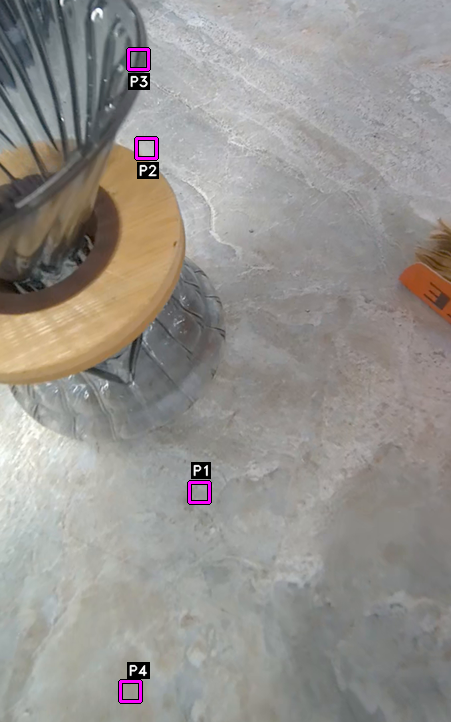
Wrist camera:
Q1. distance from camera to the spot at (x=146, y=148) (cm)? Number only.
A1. 30.1

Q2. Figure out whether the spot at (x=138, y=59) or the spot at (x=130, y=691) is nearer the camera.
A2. spot at (x=138, y=59)

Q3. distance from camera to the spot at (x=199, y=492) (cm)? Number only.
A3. 22.9

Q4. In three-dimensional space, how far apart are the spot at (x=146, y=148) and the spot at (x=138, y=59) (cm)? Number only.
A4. 23.5

